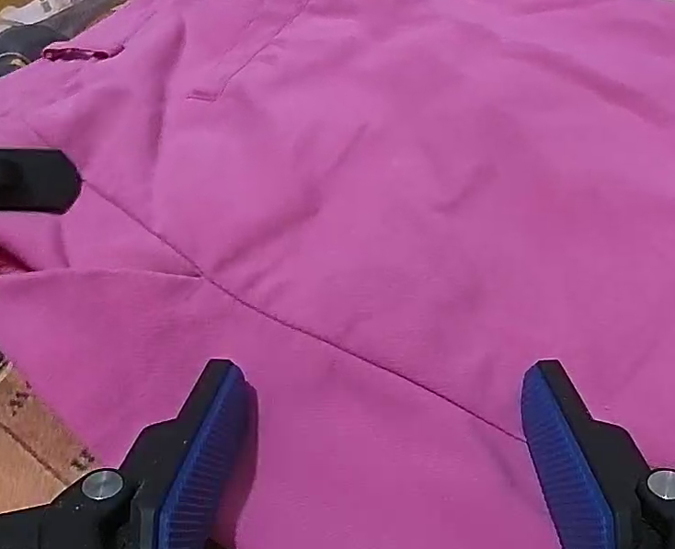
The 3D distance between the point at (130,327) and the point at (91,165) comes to 2.6in.
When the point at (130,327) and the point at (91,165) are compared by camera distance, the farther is the point at (91,165).
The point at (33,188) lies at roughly 6.0in from the camera.
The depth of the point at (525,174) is 6.0in.
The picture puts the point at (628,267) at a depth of 5.2in.
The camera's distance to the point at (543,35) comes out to 7.3in.
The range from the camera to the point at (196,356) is 5.0in.
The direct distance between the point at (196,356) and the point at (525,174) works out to 3.9in.
